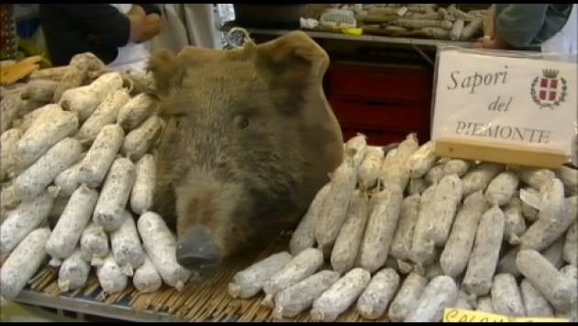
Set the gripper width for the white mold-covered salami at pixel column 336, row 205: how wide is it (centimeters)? 4.3 cm
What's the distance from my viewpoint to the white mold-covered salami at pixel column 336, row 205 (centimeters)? 207.1 cm
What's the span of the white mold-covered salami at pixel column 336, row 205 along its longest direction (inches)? 6.7 in
